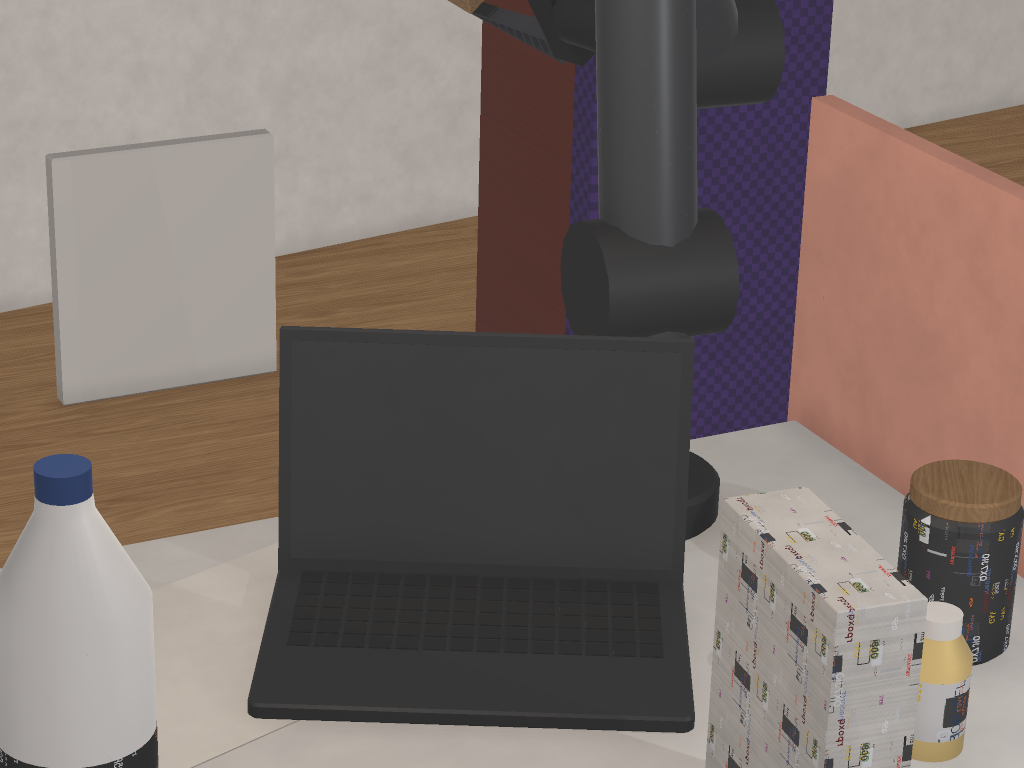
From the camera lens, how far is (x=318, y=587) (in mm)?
1799

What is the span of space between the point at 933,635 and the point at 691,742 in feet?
0.578

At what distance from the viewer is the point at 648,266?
183.2 centimetres

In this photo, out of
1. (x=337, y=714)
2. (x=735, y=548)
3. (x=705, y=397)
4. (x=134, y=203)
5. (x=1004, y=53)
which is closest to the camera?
(x=735, y=548)

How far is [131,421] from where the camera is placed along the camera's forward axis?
13.936 feet

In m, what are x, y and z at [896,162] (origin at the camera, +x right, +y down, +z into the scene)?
(0.303, -0.174, 1.939)

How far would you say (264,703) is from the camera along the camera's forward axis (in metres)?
1.647

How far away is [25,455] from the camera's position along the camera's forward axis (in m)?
4.109

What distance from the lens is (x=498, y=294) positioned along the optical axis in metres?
4.216

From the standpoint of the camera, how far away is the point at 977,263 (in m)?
1.864

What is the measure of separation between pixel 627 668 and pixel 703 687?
5.5 centimetres

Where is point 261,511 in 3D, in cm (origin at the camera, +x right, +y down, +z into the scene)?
(-40.0, 20.4, 393.7)

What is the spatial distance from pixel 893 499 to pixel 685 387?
290 mm

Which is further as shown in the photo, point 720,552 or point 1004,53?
point 1004,53

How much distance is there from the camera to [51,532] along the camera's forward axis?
4.191 ft

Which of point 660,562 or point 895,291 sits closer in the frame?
point 660,562

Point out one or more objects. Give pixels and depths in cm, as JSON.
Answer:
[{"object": "laptop", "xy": [480, 531], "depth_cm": 181.7}]

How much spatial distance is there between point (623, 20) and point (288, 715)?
1.836 feet
